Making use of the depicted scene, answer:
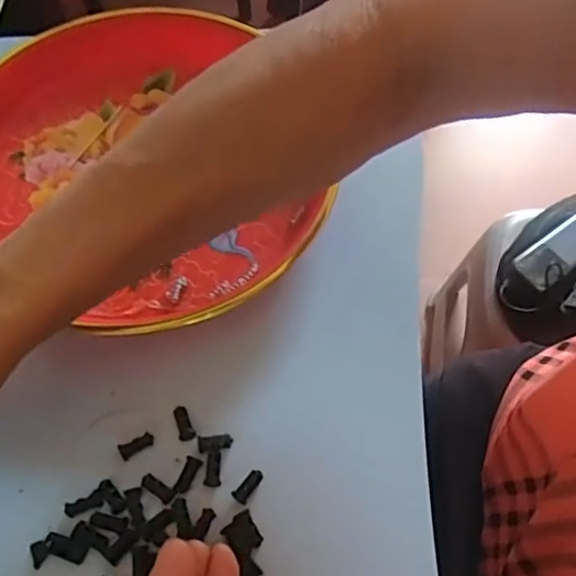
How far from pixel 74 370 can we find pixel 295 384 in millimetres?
112

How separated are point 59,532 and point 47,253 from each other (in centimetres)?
12.9

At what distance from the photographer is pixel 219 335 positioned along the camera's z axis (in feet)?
1.05

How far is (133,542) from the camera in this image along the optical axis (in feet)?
0.89

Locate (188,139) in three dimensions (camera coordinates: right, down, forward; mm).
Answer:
(-37, -56, 237)

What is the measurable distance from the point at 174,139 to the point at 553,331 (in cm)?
61.8

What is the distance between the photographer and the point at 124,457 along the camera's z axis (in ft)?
0.95

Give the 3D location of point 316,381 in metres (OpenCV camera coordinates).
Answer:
(0.014, 0.047, 0.311)

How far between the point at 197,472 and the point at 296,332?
0.277ft

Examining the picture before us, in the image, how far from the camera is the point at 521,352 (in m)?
0.50

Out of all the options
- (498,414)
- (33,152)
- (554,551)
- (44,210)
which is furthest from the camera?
(498,414)

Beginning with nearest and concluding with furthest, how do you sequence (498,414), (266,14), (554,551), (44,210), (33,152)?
(44,210) < (554,551) < (33,152) < (498,414) < (266,14)

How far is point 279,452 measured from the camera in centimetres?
29.4

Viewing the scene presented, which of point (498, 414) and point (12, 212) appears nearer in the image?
point (12, 212)

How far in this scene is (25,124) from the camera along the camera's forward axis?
0.39m

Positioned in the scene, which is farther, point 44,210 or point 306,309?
point 306,309

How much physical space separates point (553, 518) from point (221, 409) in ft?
0.61

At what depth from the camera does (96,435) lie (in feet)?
0.98

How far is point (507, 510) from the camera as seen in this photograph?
39.0 centimetres

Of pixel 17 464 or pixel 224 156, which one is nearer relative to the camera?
pixel 224 156

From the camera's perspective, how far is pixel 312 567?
271 mm

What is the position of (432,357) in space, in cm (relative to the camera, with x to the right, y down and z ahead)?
(25.4, 12.3, 108.5)

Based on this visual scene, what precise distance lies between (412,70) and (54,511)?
0.24 m
